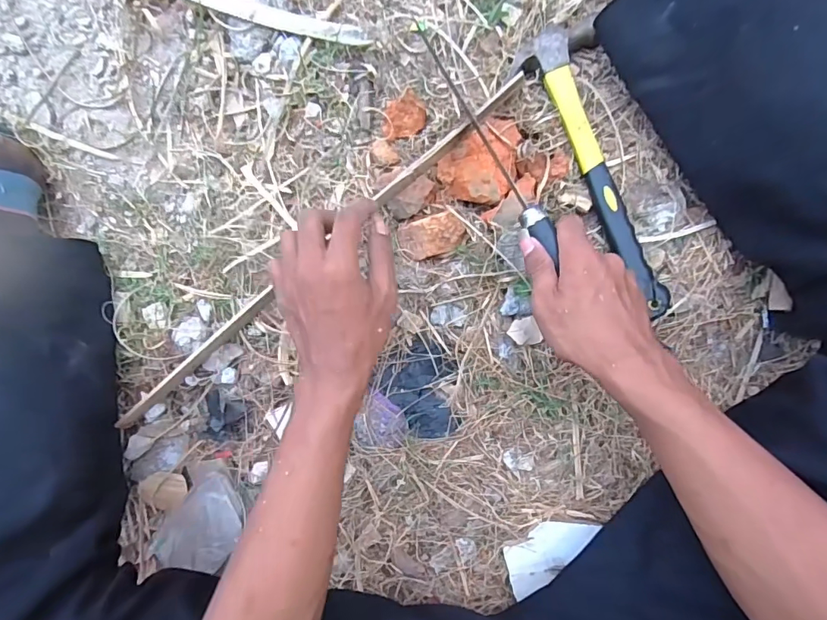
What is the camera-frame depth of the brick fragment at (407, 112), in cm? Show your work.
Edge pixels: (406, 89), (406, 139)
Physical size parallel to the image plane ≈ 4.8 cm
Apparent size = 139 − 89 = 50 px
Focal length ≈ 460 px
Distance from the camera = focal length × physical size ÷ apparent size = 460 × 4.8 ÷ 50 = 44.2 cm
